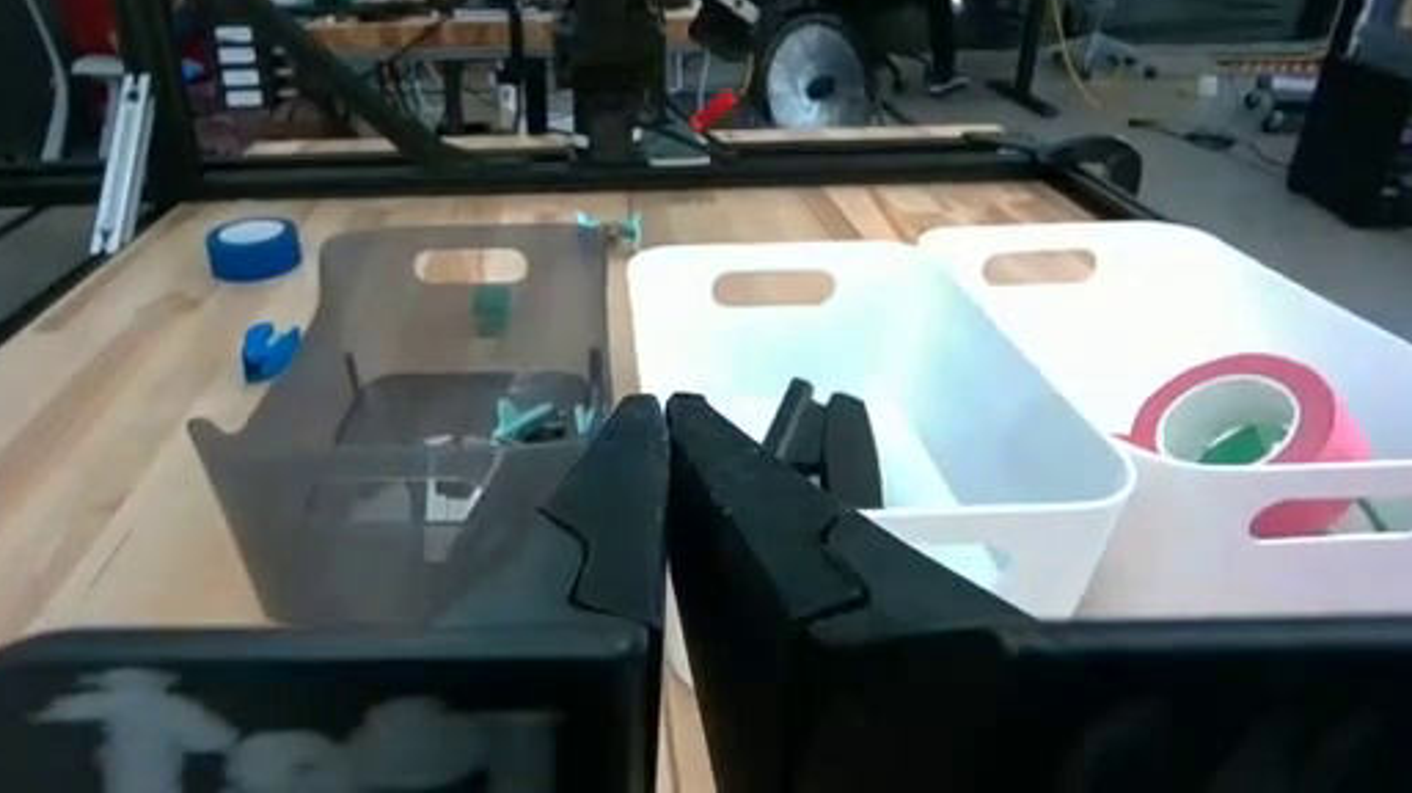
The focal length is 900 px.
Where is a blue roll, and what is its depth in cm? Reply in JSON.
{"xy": [254, 243], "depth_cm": 59.1}
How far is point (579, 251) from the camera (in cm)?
44.2
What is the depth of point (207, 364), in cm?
49.0
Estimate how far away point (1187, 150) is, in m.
3.716
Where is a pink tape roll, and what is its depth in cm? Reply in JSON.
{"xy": [1250, 389], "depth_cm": 30.5}
